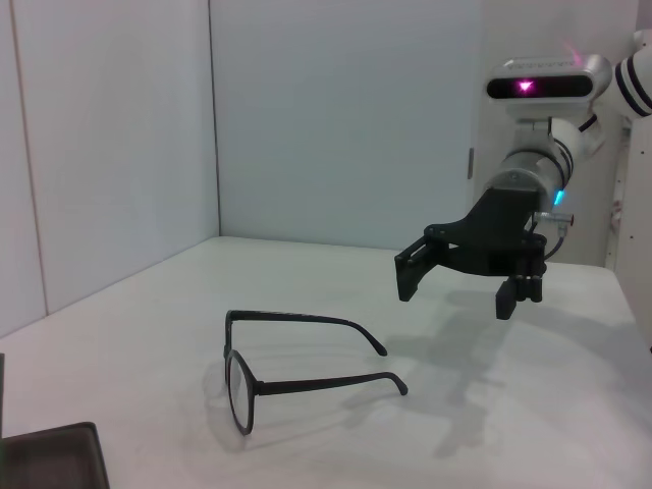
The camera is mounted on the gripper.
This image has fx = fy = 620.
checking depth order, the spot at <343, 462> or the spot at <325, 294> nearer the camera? spot at <343, 462>
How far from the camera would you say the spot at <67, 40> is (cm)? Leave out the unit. 65.0
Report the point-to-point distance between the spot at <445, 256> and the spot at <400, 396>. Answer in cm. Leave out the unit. 12.6
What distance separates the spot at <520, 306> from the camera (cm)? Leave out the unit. 69.9
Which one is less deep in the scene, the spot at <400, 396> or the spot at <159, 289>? spot at <400, 396>
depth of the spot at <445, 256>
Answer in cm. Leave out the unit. 53.5
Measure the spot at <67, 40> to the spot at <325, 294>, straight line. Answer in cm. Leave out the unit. 39.0
